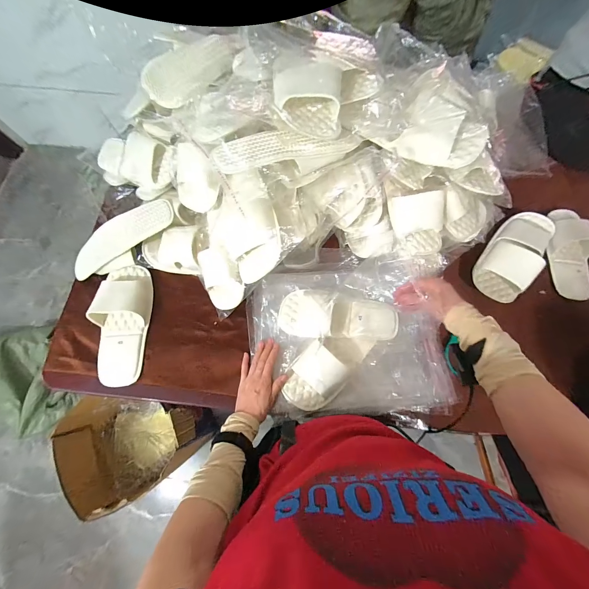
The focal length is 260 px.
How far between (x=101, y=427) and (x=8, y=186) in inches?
67.62

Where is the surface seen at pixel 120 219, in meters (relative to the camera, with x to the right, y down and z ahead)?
(-0.414, -0.178, 0.629)

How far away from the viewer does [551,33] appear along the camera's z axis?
3.666ft

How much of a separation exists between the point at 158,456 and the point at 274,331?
34.02 inches

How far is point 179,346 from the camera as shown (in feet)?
1.937

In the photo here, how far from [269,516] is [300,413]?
31.8 cm

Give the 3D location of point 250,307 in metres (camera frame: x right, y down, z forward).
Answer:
(-0.096, 0.029, 0.580)

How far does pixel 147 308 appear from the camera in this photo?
593 mm

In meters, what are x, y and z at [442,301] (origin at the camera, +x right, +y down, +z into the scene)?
(0.244, 0.012, 0.434)

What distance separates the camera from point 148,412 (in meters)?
1.091

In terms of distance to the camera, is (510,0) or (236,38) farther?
(510,0)

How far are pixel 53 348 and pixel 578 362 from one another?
1.153 meters

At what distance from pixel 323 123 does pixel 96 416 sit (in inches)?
48.02

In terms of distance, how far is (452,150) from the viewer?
0.461 metres

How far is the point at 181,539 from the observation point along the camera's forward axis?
11.83 inches

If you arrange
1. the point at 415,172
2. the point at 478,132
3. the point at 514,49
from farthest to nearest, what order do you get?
the point at 514,49 → the point at 415,172 → the point at 478,132

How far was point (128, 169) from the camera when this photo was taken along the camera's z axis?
62.5cm

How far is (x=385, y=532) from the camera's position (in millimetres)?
189

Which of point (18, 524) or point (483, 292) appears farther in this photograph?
point (18, 524)

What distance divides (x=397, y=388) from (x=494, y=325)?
212 mm

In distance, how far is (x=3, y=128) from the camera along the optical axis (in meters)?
1.621

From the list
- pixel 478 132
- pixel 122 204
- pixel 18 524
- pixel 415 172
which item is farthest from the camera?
pixel 18 524

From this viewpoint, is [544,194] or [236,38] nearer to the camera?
[236,38]
